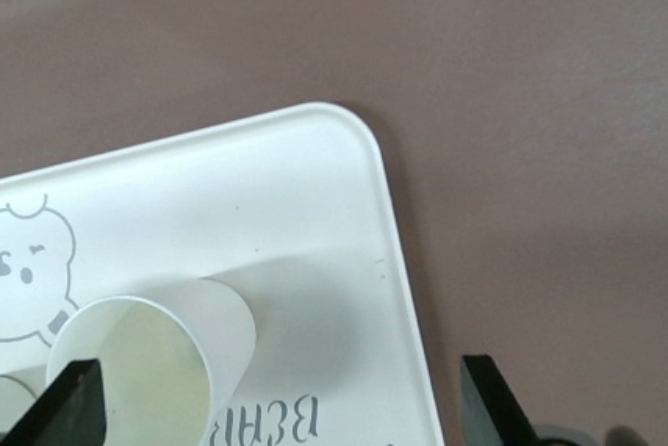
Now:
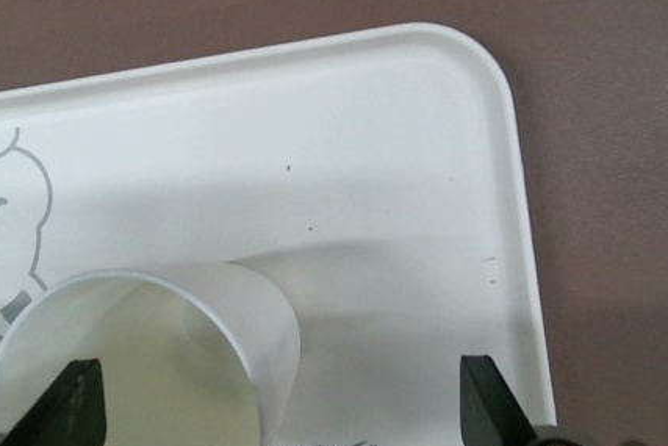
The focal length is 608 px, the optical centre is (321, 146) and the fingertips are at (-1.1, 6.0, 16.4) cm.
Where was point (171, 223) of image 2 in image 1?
[160, 253]
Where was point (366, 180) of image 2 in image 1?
[291, 213]
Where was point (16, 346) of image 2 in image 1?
[59, 352]
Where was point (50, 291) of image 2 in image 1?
[79, 311]
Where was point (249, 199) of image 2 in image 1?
[212, 232]
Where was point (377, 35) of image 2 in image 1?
[288, 112]
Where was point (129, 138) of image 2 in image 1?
[124, 196]
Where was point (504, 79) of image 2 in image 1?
[374, 139]
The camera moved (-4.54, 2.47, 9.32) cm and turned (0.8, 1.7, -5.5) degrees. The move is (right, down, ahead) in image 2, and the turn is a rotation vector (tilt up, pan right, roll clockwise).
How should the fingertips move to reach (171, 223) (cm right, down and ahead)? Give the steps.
Same point in image 1: (160, 253)
Lens distortion: small
Corrected for the turn = (160, 253) rotated by (-0.8, -1.7, 5.5) degrees = (130, 246)
Parallax in x = 130 - 171 = -41 px
Pixels from centre = 130 - 321 = -191 px
Depth = (focal length * move right - pixels from centre * move ahead) / parallax = (608 * (-4.54) - (-191) * 9.32) / (-41) = (-2760.32 - (-1780.12)) / (-41) = -980.2 / (-41) = 23.9 cm
Right of the camera = (x - centre x) * depth / focal length = (171 - 321) * 23.9 / 608 = -5.9 cm
Down from the camera = (y - centre y) * depth / focal length = (223 - 146) * 23.9 / 608 = 3.0 cm
From the fingertips = (right, down, depth) - fingertips = (-5.9, 3.0, 23.9) - (-1.1, 6.0, 16.4) = (-4.8, -3.0, 7.5) cm
Between the fingers? no
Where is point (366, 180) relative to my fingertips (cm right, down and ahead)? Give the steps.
Same point in image 1: (291, 213)
Lens distortion: small
Corrected for the turn = (291, 213) rotated by (-0.8, -1.7, 5.5) degrees = (266, 218)
Parallax in x = 266 - 366 = -100 px
Pixels from centre = 266 - 321 = -55 px
Depth = (focal length * move right - pixels from centre * move ahead) / parallax = (608 * (-4.54) - (-55) * 9.32) / (-100) = (-2760.32 - (-512.6)) / (-100) = -2247.72 / (-100) = 22.5 cm
Right of the camera = (x - centre x) * depth / focal length = (366 - 321) * 22.5 / 608 = 1.7 cm
Down from the camera = (y - centre y) * depth / focal length = (180 - 146) * 22.5 / 608 = 1.3 cm
From the fingertips = (right, down, depth) - fingertips = (1.7, 1.3, 22.5) - (-1.1, 6.0, 16.4) = (2.8, -4.7, 6.1) cm
Between the fingers? no
